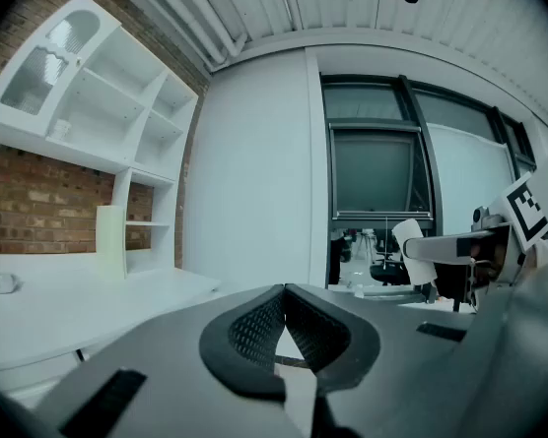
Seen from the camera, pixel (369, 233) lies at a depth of 106.8 centimetres.
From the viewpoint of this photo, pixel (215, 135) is 111.9 centimetres away.
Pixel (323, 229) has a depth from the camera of 83.1 centimetres.
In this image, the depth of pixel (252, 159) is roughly 100.3 centimetres.
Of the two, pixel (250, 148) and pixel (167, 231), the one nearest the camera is pixel (167, 231).
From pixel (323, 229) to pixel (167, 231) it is 90.8 centimetres.
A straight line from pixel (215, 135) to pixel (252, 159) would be 46.9 centimetres long.
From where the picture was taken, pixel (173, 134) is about 78.1 centimetres away.
